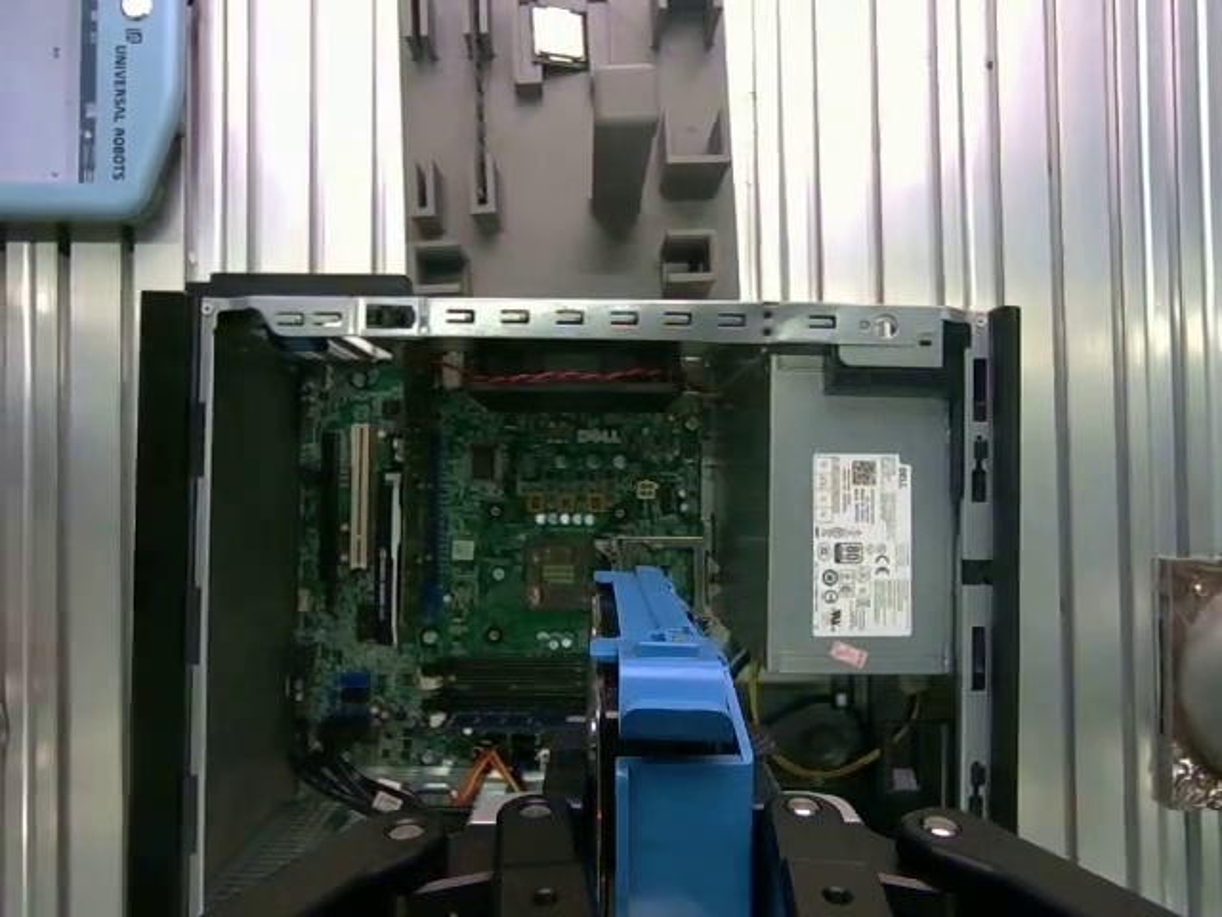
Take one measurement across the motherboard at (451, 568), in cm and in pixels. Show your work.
Actual size ≈ 24.3 cm
Edge pixels: (301, 564), (708, 575)
Apparent size = √((708 − 301)² + (575 − 564)²) = 407 px
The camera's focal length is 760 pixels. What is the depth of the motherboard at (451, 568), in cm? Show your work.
Distance from the camera = focal length × actual size / apparent size = 760 × 24.3 / 407 = 45.4 cm
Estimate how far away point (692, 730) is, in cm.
12.1
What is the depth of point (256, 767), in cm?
38.2
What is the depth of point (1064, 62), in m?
0.496
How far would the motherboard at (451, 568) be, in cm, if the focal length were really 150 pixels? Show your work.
Distance from the camera = focal length × actual size / apparent size = 150 × 24.3 / 407 = 9.0 cm
